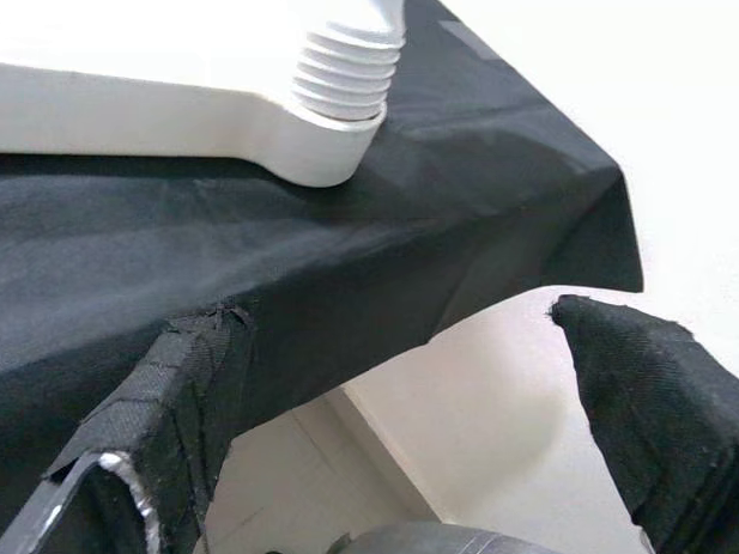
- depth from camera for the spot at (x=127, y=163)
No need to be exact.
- 21 cm
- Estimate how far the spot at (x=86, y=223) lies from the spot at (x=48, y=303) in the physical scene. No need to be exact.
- 4 cm
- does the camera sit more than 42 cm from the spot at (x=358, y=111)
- nope
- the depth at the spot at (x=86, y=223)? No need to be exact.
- 19 cm
